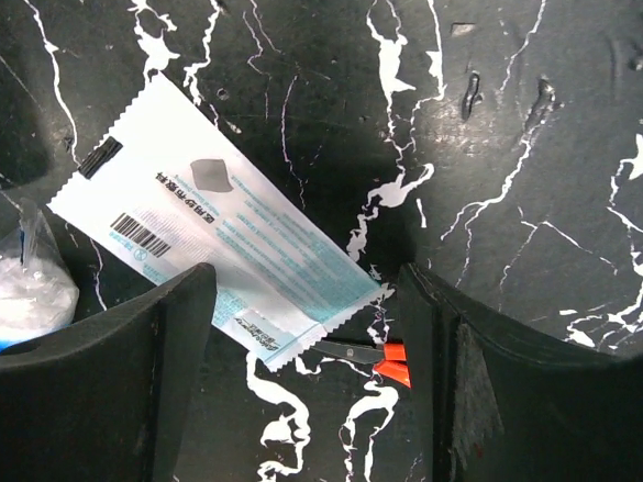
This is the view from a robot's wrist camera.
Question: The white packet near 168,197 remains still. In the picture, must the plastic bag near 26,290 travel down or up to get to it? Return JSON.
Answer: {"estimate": "up"}

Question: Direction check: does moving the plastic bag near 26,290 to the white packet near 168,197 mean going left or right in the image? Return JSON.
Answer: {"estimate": "right"}

